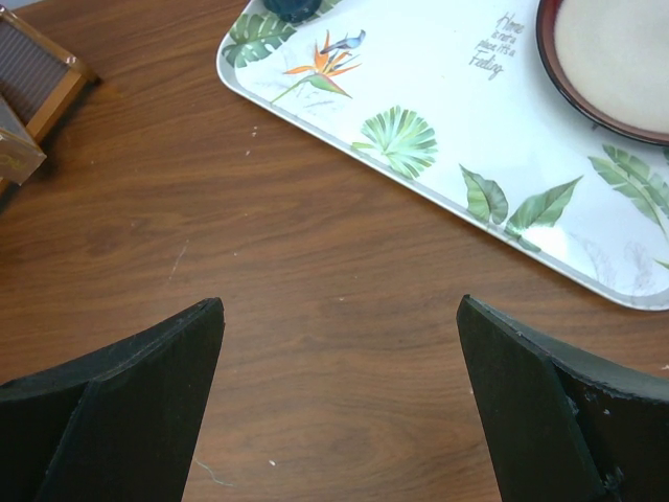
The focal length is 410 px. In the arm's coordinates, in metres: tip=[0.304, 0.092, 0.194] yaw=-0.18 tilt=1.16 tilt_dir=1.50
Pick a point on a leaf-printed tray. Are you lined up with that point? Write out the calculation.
Leaf-printed tray: pixel (433, 91)
Spot straight below the gripper: (398, 341)
Offset right in the picture: about 0.040 m
Offset up in the picture: about 0.206 m
Picture right, in the arm's axes = (cos(yaw), sin(yaw)) = (cos(-0.18), sin(-0.18)) = (0.984, -0.179)
Picture up, in the arm's axes = (-sin(yaw), cos(yaw)) = (0.179, 0.984)
Move = offset right * picture right + offset up * picture up = 0.040 * (0.984, -0.179) + 0.206 * (0.179, 0.984) = (0.076, 0.196) m
Target = tip + move = (0.304, 0.092) + (0.076, 0.196) = (0.380, 0.288) m
Length of the move = sqrt(0.076^2 + 0.196^2) = 0.210 m
Lined up (within 0.02 m)? 0.210 >= 0.02, so no
